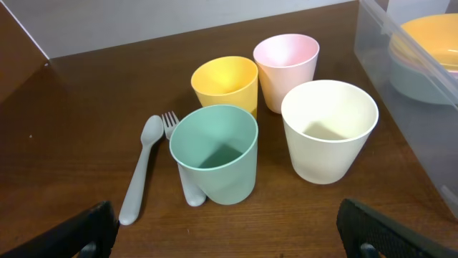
the green cup at (213, 140)_width	7 centimeters
